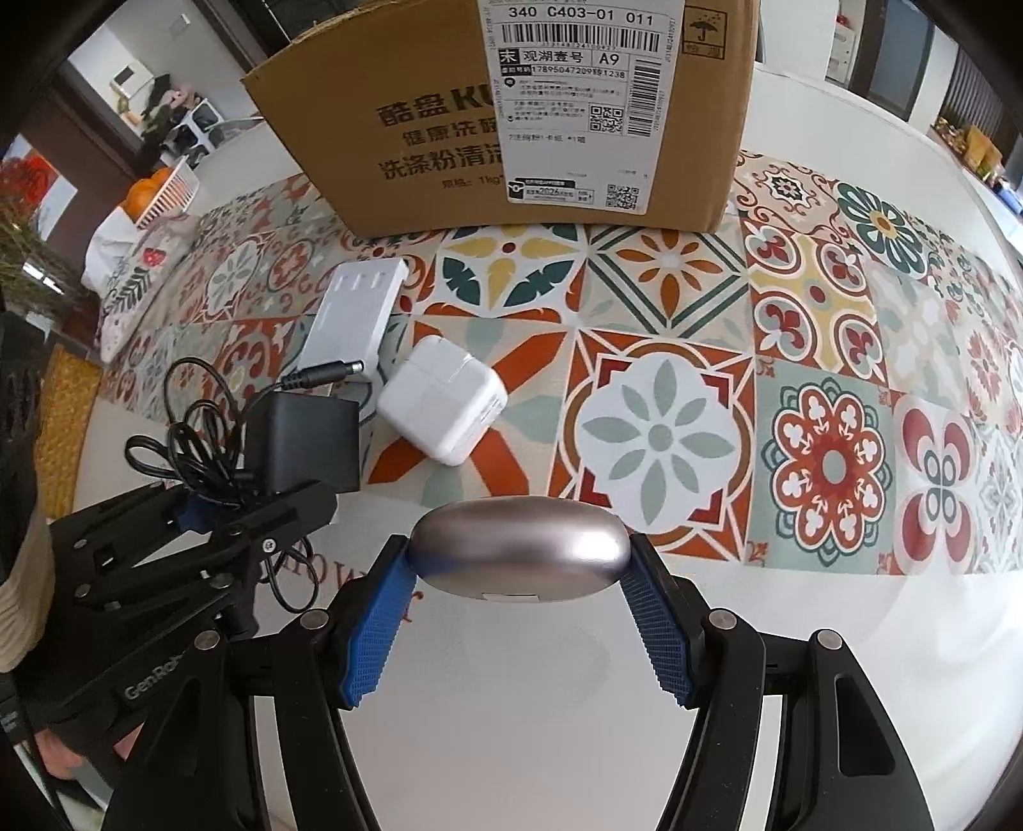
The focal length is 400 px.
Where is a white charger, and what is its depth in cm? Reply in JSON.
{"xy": [442, 399], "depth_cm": 16.1}
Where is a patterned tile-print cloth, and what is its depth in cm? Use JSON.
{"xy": [800, 385], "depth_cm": 15.8}
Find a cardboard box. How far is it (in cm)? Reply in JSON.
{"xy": [360, 128], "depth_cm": 14.1}
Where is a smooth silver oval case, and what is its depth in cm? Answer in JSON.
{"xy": [513, 549], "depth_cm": 9.7}
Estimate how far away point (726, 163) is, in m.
0.133
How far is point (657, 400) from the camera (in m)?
0.172
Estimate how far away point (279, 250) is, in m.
0.269
